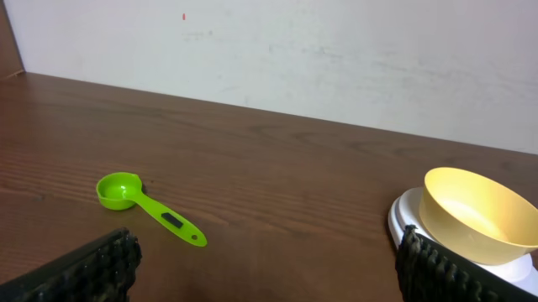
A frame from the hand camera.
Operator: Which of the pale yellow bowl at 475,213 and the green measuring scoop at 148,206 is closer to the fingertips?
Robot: the green measuring scoop
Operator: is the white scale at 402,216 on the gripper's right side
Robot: yes
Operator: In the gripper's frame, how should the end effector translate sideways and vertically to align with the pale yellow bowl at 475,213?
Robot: right 24.4 centimeters, down 13.7 centimeters
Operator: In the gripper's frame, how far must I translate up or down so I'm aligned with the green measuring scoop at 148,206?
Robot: down 11.4 centimeters
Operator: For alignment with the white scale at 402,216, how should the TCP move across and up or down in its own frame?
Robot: right 15.5 centimeters, down 13.8 centimeters
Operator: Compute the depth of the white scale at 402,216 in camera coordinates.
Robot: approximately 32.1 centimeters
